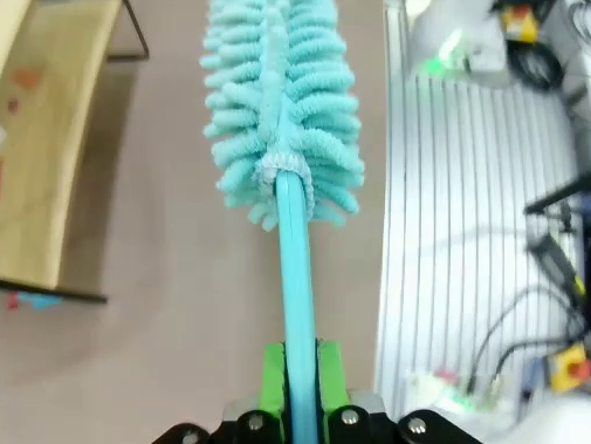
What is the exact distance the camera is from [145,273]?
1.899 feet

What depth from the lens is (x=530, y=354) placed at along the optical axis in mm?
714

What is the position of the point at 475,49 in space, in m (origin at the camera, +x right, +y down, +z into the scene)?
(0.383, -0.367, 0.798)

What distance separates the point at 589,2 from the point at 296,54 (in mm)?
1125

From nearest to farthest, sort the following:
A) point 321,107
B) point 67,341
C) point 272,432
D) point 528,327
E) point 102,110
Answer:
point 272,432 < point 321,107 < point 67,341 < point 102,110 < point 528,327

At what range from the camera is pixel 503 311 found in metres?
0.736

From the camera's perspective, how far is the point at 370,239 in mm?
611

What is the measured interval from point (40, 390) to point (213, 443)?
1.965 ft

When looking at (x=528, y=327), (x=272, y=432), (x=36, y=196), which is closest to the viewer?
(x=272, y=432)

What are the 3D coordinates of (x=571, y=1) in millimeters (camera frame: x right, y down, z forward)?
(692, -557, 800)

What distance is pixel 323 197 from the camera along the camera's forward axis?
165 mm

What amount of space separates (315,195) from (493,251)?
27.99 inches

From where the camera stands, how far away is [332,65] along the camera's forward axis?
153 millimetres

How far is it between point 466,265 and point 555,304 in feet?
0.738

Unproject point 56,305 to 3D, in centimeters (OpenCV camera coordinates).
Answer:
(-35.6, 12.1, 55.8)

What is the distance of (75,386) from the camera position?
1.751ft

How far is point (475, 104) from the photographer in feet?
2.740

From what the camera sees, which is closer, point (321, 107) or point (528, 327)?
point (321, 107)

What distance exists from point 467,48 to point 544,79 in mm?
238

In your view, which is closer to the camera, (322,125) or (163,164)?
(322,125)

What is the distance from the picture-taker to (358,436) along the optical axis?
0.306 feet

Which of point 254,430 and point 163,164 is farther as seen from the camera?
point 163,164

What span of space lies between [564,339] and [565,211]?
260 mm
